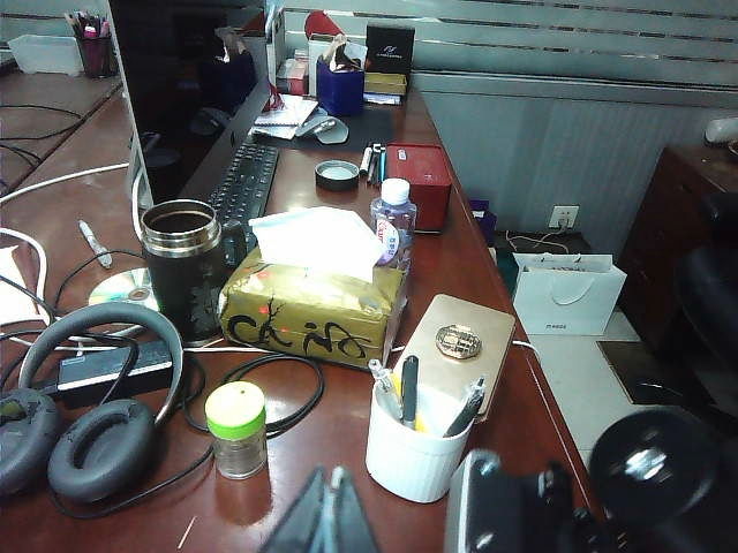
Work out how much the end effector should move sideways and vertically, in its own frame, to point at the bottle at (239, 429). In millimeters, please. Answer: Move 113 millimeters to the left and 253 millimeters down.
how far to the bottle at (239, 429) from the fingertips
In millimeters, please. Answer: 384 millimeters from the fingertips.
